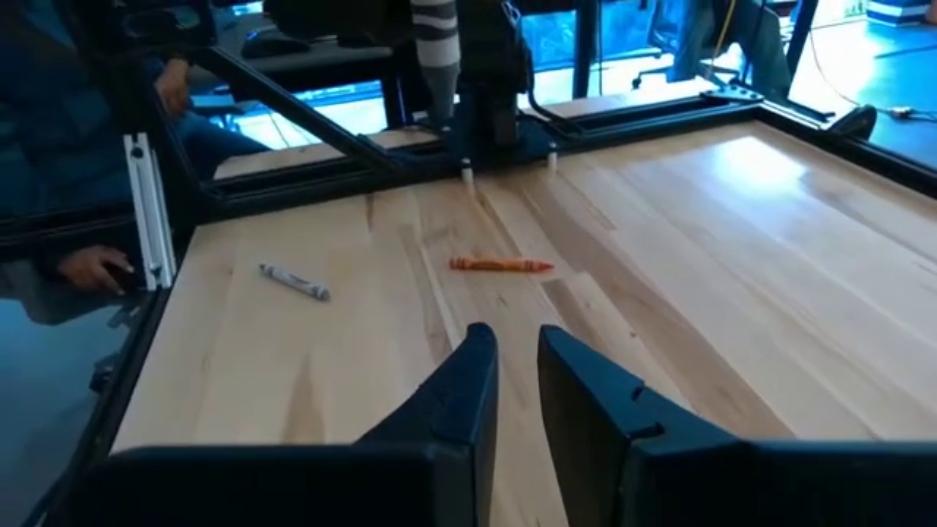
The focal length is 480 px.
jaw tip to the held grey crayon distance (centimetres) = 6.8
